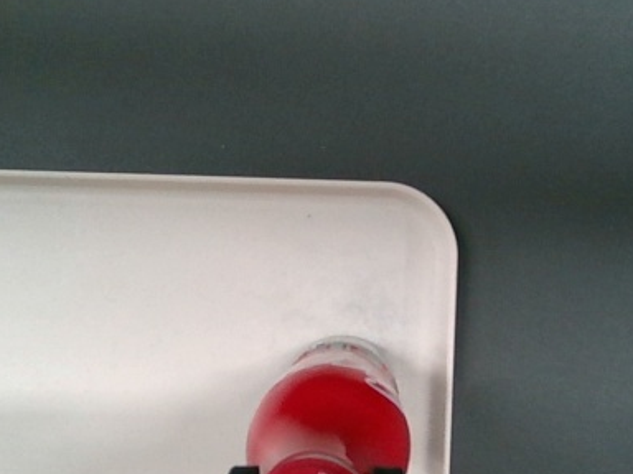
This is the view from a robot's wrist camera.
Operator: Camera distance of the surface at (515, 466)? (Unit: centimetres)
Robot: The camera is 29.0 cm from the surface at (515, 466).
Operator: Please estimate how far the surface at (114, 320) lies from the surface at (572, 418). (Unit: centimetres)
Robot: About 22.6 cm.
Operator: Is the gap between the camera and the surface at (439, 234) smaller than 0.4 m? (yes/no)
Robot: Yes
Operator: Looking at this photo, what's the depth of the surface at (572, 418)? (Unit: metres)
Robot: I'd say 0.291 m.
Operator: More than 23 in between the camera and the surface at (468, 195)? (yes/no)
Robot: No
